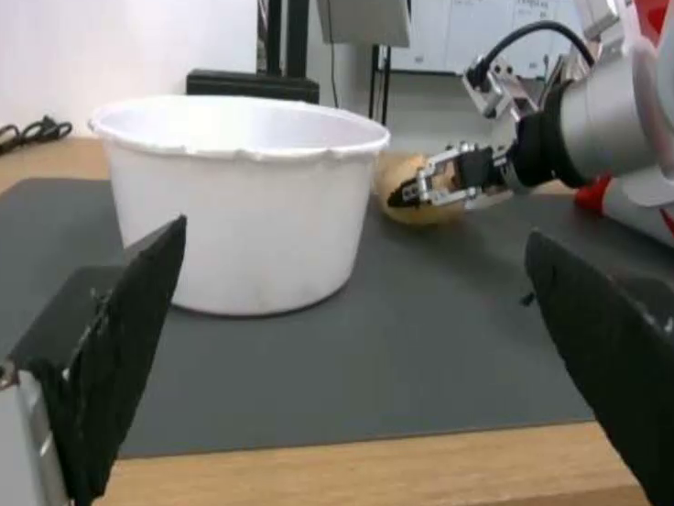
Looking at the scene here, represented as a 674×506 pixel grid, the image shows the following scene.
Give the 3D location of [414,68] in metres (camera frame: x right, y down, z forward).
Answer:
(0.495, -0.891, 2.863)

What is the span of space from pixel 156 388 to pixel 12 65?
68.5 centimetres

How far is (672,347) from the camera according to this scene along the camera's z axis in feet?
0.268

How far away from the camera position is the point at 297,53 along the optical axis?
90.6cm

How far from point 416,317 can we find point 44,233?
329mm

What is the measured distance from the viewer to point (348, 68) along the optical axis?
2.911 metres

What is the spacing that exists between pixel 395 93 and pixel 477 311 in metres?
2.832

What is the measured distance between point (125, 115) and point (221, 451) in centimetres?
25.4

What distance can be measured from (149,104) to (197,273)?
17.6 cm

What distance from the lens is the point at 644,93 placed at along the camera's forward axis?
0.308m

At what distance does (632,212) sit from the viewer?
1.768 ft

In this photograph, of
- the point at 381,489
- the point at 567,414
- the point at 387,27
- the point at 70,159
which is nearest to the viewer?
the point at 381,489

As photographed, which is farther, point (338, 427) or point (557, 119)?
point (557, 119)

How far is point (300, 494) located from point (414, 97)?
10.041ft

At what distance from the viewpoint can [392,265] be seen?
402 mm

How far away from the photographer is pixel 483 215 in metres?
0.545

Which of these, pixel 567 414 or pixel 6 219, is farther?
pixel 6 219

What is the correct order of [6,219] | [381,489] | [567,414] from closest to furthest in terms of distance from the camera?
[381,489], [567,414], [6,219]

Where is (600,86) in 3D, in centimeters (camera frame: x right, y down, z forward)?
(18.9, -9.0, 32.3)

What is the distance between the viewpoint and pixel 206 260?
283 mm

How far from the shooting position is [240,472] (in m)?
0.208

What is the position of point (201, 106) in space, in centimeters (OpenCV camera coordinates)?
(-13.5, -10.9, 43.5)

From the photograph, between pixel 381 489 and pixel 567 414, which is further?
pixel 567 414
